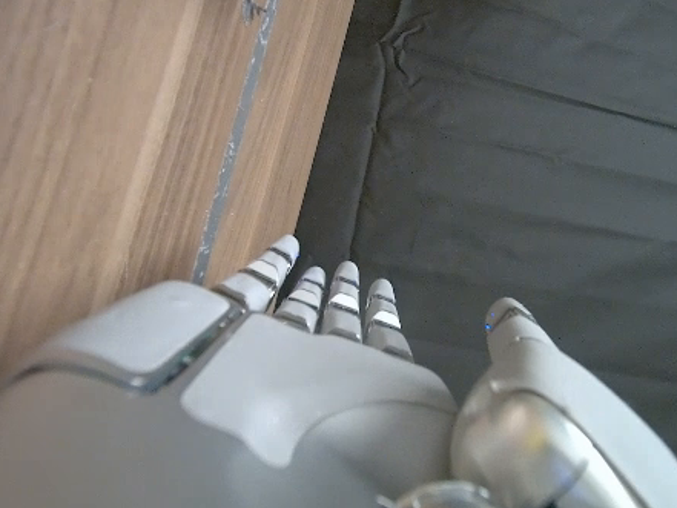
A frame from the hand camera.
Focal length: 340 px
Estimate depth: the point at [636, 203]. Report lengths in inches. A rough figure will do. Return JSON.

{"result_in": 19}

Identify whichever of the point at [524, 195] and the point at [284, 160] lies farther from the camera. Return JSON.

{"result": "point at [524, 195]"}

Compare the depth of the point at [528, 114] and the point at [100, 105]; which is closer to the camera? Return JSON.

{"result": "point at [100, 105]"}

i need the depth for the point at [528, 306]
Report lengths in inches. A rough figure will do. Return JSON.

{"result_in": 19}

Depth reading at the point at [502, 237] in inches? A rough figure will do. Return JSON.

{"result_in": 19}

